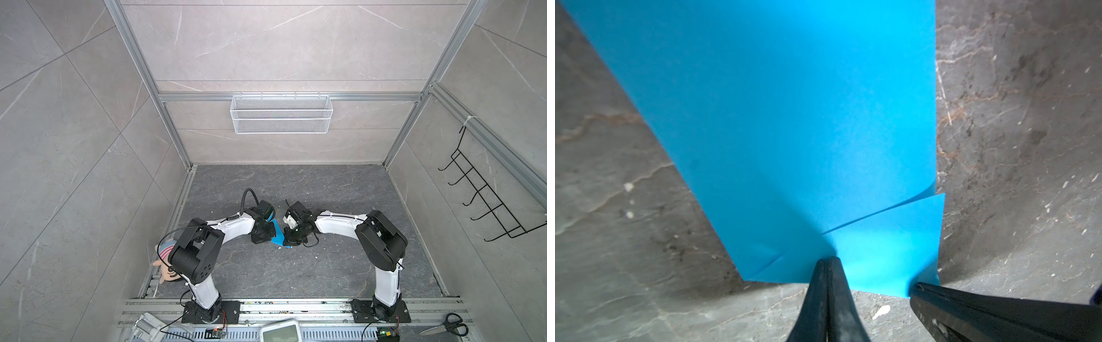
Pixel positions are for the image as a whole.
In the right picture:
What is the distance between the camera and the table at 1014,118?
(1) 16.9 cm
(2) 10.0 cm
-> (2)
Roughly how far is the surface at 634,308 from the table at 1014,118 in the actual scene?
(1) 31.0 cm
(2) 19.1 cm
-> (2)
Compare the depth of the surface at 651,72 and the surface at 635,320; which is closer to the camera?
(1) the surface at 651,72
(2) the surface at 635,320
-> (1)
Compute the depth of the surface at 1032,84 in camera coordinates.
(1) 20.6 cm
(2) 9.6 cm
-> (2)
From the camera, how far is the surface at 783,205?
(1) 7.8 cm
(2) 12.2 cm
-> (1)
